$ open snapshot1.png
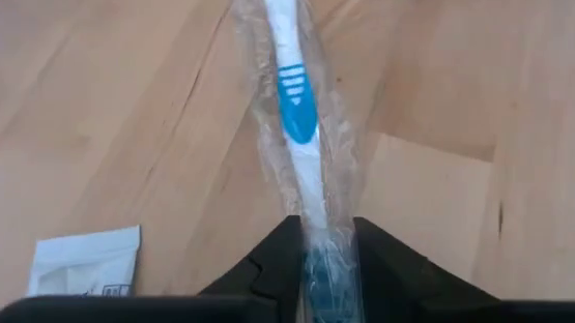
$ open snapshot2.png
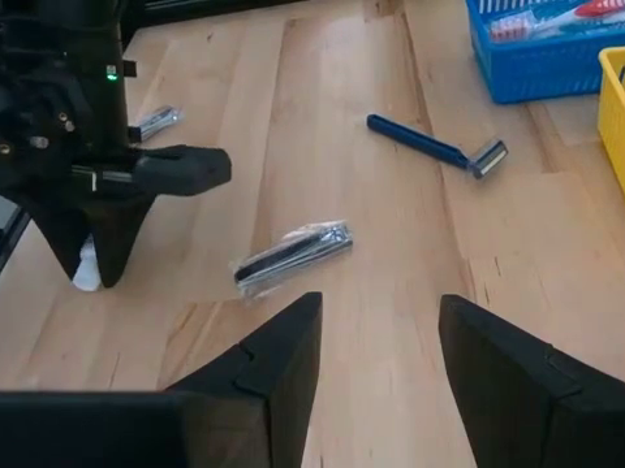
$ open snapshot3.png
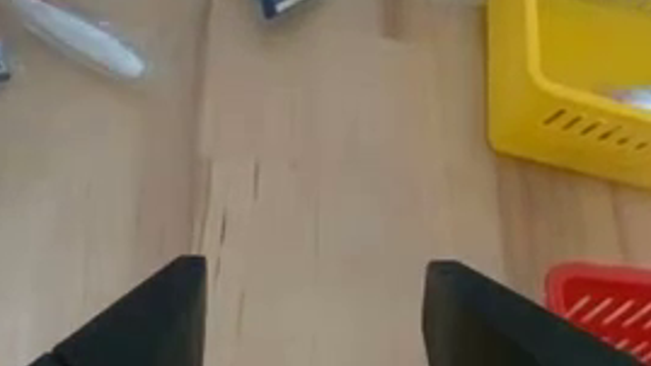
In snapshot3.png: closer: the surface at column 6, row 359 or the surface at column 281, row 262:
the surface at column 6, row 359
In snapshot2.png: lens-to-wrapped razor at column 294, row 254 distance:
28 centimetres
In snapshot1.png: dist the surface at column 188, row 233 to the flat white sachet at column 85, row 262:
3 centimetres
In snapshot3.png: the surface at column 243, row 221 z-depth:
26 centimetres
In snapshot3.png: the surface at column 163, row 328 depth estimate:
8 centimetres
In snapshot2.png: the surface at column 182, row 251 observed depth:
31 centimetres
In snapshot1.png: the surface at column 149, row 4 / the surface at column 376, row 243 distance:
14 centimetres
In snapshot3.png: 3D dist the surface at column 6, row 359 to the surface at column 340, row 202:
12 centimetres
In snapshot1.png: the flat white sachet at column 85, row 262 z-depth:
11 centimetres
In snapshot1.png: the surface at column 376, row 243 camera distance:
8 centimetres
